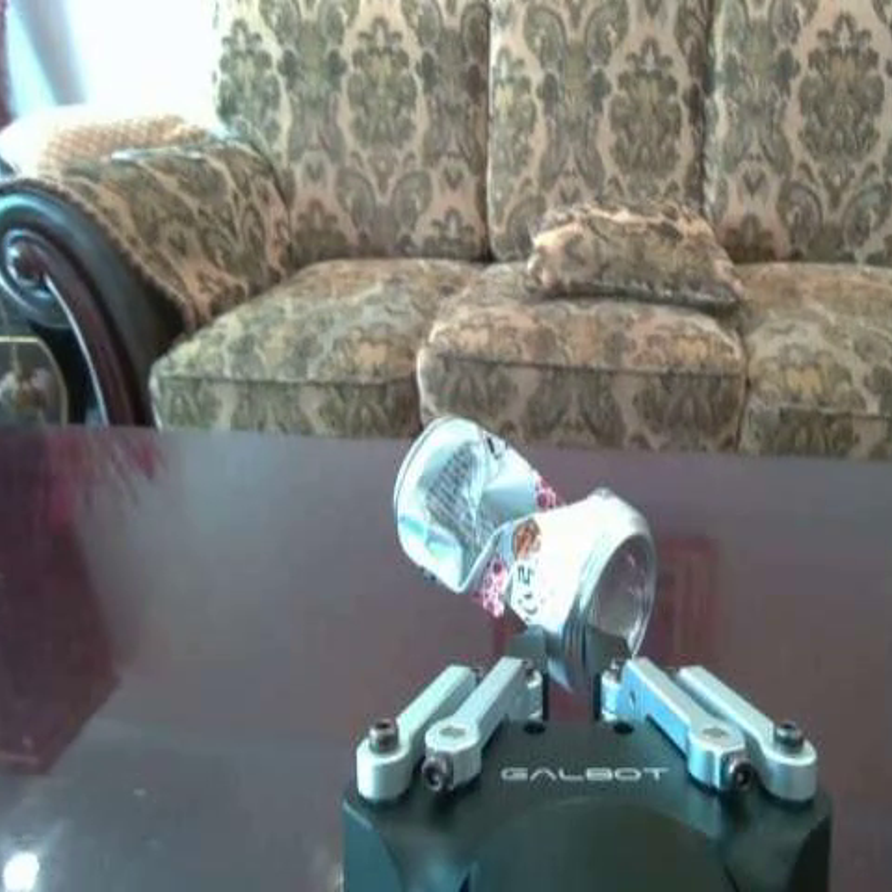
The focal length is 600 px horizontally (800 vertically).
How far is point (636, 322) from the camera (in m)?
1.070
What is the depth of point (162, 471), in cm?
66.8
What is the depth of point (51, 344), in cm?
124.8
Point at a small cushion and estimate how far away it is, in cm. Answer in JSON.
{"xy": [638, 255], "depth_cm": 114.6}
